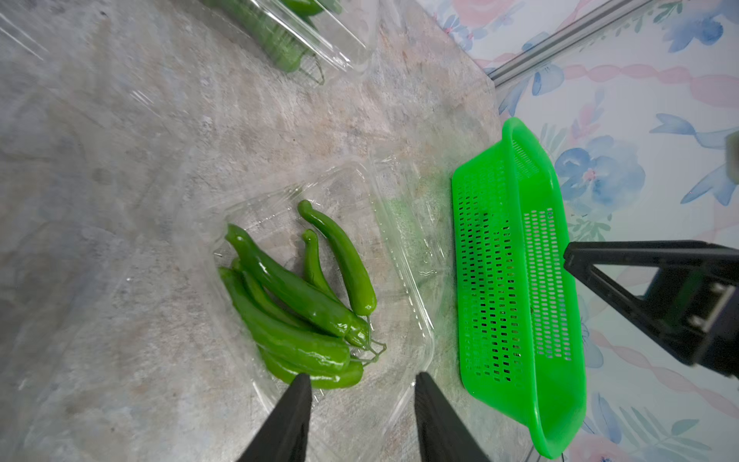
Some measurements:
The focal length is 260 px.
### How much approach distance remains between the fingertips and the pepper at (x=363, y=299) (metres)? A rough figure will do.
0.10 metres.

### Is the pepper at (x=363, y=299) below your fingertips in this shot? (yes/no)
No.

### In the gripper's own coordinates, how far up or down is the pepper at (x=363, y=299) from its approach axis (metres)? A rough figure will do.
Down 0.05 metres.

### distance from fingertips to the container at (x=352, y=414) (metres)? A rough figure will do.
0.16 metres.

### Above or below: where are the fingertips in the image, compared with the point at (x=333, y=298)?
Below.

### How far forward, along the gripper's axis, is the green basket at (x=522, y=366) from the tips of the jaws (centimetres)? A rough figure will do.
12 centimetres.

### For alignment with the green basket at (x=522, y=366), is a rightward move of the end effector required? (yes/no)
Yes.

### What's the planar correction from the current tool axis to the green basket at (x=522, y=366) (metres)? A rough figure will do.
Right 0.16 metres and down 0.14 metres.

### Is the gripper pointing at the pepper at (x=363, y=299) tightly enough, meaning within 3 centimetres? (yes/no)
No.

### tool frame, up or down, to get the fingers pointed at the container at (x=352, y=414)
Down.

